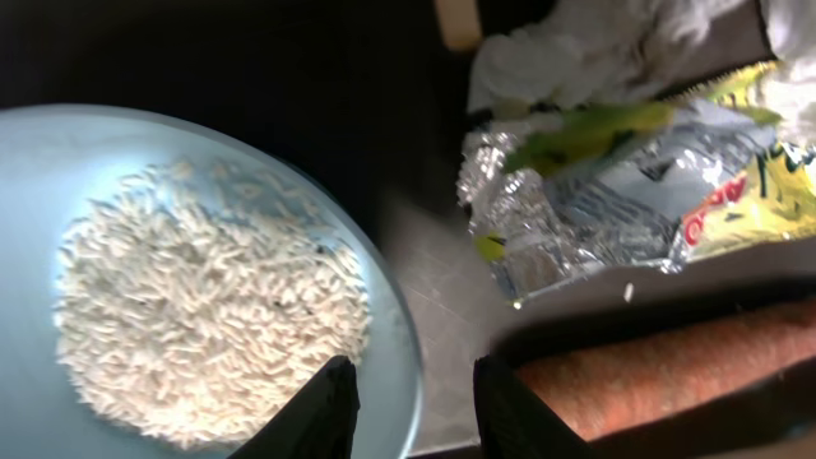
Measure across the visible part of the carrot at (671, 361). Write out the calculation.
Actual size ≈ 2.4 cm
Edge pixels: (665, 333), (682, 409)
Apparent size = √((682 − 665)² + (409 − 333)²) = 78 px
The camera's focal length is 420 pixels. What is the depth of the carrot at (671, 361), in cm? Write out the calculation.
Distance from the camera = focal length × actual size / apparent size = 420 × 2.4 / 78 = 12.9 cm
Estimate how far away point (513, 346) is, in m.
0.15
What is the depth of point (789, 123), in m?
0.12
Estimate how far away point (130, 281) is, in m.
0.12
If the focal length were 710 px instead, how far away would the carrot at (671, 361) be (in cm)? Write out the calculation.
Distance from the camera = focal length × actual size / apparent size = 710 × 2.4 / 78 = 21.8 cm
